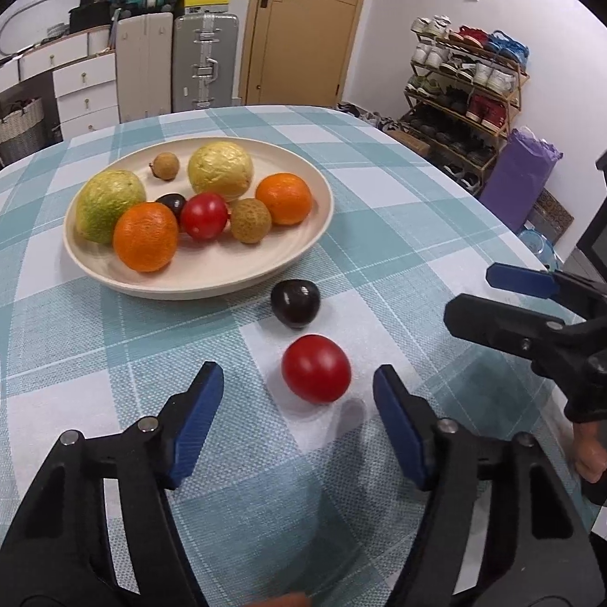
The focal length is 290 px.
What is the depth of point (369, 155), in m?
0.33
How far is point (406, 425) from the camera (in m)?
0.08
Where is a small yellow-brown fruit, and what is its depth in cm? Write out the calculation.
Position in the image: (249, 218)
Edge pixels: (250, 198), (250, 243)
Apparent span = 243 - 198 = 45 px
Physical span ≈ 2.8 cm
Depth = focal length × physical span / apparent span = 290 × 2.8 / 45 = 18.0 cm
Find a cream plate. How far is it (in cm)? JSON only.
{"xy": [223, 266], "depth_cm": 16.9}
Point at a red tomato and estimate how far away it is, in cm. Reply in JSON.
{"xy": [316, 370], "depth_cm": 11.2}
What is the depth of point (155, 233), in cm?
13.9
